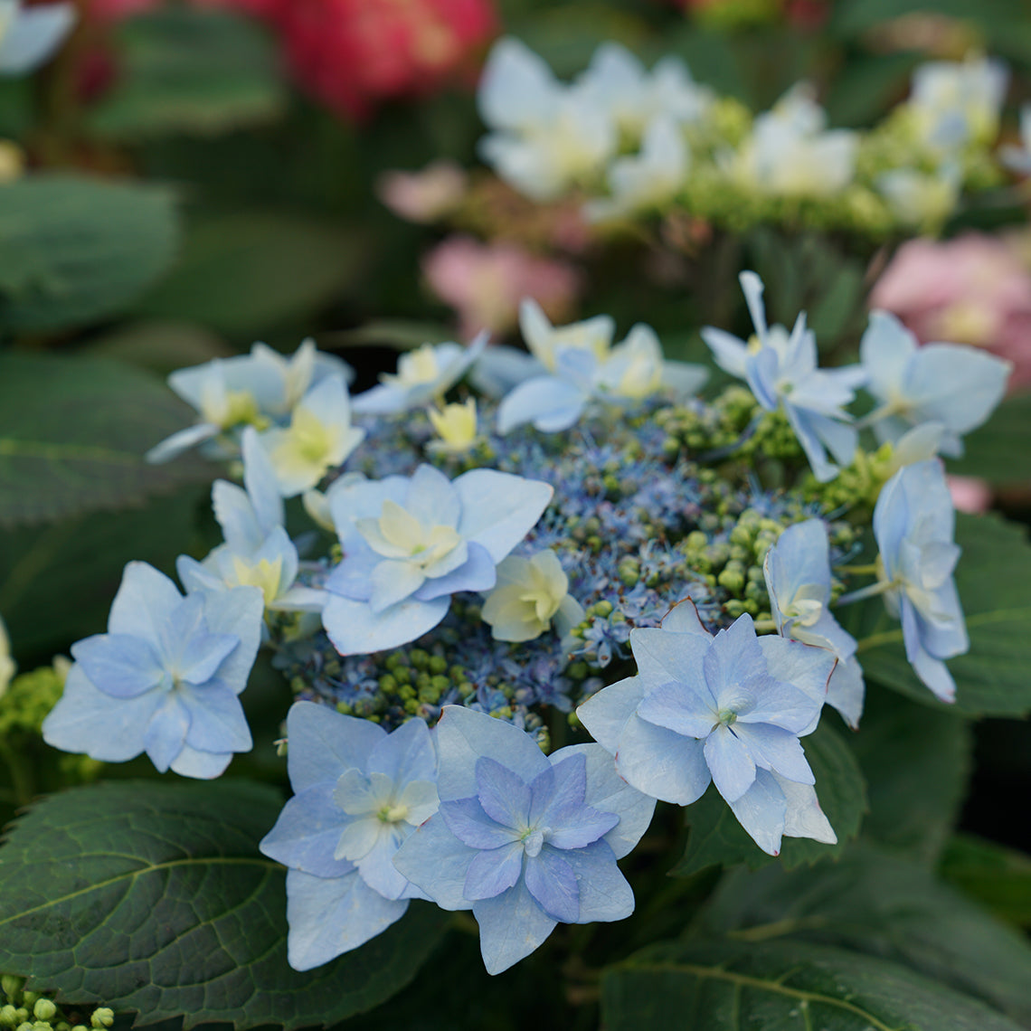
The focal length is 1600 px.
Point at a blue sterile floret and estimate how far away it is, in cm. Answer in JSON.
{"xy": [348, 827], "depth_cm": 28.1}
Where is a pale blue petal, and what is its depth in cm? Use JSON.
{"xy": [381, 625], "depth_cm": 28.3}
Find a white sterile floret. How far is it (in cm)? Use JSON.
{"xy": [245, 392], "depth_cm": 34.3}
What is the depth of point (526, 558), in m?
0.289
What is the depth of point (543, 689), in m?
0.286
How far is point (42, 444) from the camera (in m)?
0.390
